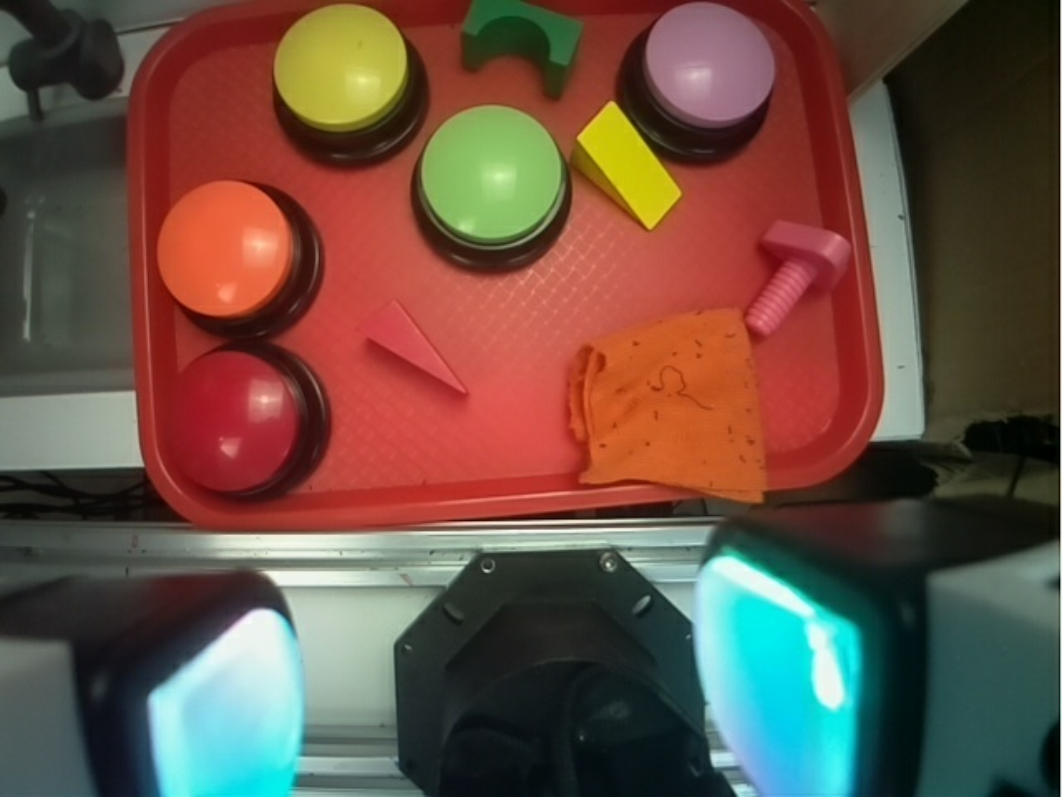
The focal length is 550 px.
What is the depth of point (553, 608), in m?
0.251
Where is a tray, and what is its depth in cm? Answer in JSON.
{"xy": [500, 488], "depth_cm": 29.1}
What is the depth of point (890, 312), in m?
0.323
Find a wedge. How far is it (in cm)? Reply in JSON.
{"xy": [417, 347], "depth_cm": 27.6}
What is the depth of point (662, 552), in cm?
27.7
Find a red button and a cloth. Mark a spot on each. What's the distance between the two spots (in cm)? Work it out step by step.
Red button: pixel (238, 420), depth ≈ 26.1 cm
Cloth: pixel (672, 404), depth ≈ 27.5 cm
Difference across the image ≈ 21.4 cm
Depth difference = 27.5 − 26.1 = 1.4 cm
Straight-line distance = √(difference across the image² + depth difference²) = √(21.4² + 1.4²) = 21.4 cm
